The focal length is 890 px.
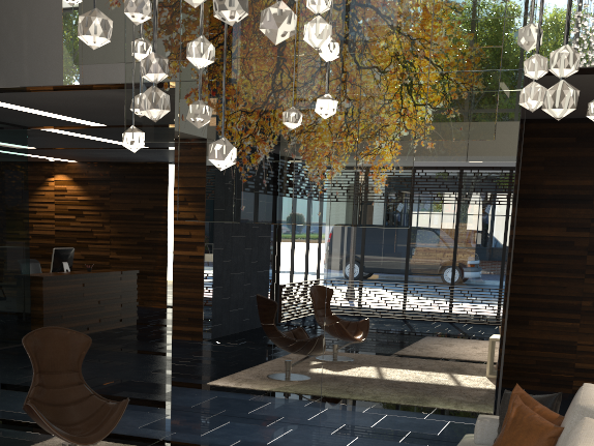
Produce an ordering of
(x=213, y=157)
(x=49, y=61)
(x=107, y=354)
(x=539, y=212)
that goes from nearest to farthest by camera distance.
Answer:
(x=213, y=157) → (x=49, y=61) → (x=539, y=212) → (x=107, y=354)

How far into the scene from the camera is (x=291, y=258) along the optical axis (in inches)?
294

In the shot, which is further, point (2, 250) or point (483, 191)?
point (2, 250)

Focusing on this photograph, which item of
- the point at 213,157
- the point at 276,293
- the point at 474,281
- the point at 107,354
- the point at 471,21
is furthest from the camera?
the point at 107,354

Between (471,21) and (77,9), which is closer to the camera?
(471,21)

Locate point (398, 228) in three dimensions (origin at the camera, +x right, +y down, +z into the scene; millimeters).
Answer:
(794, 55, 7194)

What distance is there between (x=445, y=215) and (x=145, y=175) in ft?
37.7

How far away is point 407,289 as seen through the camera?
23.5 ft

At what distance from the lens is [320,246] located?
7.40 meters

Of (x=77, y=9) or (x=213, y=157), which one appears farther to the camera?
(x=77, y=9)

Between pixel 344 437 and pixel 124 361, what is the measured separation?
428 centimetres

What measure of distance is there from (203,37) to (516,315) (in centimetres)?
868

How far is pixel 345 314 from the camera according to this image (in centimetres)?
732

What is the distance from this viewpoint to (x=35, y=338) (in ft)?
19.2

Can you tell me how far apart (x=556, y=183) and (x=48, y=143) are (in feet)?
26.2

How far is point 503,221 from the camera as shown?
6.94m

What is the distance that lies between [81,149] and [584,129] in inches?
338

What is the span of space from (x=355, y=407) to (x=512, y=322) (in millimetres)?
3088

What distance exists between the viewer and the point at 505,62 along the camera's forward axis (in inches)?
275

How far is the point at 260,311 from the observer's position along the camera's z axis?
7.56 m

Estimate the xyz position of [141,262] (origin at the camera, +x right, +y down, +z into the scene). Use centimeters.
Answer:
(-308, 77, 1778)

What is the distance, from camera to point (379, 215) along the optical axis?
7248 millimetres

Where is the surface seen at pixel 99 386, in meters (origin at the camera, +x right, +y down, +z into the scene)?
(-1.99, 1.62, 8.82)
